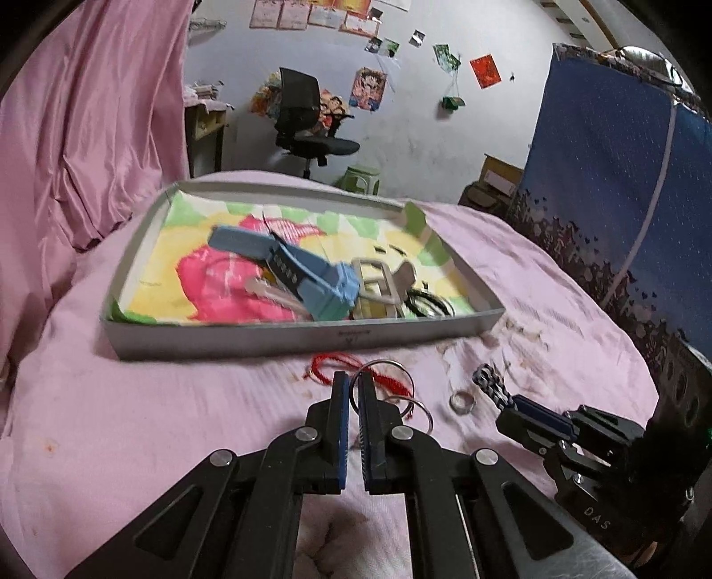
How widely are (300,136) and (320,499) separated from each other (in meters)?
1.869

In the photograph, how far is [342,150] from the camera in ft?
4.930

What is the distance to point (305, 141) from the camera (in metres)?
1.412

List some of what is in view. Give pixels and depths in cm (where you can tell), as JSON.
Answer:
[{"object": "small silver ring", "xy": [462, 401]}, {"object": "beige buckle", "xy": [378, 281]}, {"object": "red cord bracelet", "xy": [329, 363]}, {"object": "blue panel", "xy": [623, 178]}, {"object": "grey tray", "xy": [285, 341], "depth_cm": 16.5}, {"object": "blue watch", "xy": [307, 272], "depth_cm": 17.7}]

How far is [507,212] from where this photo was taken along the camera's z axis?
1.337 m

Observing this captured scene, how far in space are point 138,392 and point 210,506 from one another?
0.110 metres

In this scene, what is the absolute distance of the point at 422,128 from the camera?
1.948m

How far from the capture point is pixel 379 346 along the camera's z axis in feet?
0.670

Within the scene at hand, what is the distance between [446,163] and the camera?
7.322ft

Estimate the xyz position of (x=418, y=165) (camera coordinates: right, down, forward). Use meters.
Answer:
(0.605, -1.315, 2.194)

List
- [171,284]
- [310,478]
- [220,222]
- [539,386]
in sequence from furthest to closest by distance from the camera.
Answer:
[220,222], [539,386], [171,284], [310,478]

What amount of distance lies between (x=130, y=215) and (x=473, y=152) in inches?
110.66

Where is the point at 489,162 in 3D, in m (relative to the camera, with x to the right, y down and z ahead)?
(0.936, -1.005, 1.495)

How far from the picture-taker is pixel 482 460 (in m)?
0.062

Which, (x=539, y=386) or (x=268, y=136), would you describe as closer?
(x=539, y=386)

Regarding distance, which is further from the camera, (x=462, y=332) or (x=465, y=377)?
(x=462, y=332)

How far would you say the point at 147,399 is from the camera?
113 mm

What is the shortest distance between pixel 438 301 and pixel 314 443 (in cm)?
23.2
